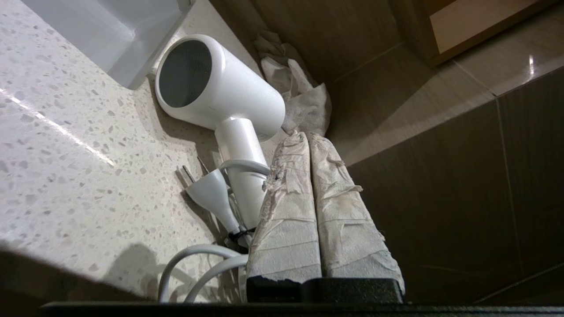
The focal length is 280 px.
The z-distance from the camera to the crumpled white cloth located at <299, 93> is 508 mm.
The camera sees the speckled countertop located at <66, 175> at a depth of 137 mm.
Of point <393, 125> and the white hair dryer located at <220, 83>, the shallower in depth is the white hair dryer located at <220, 83>.
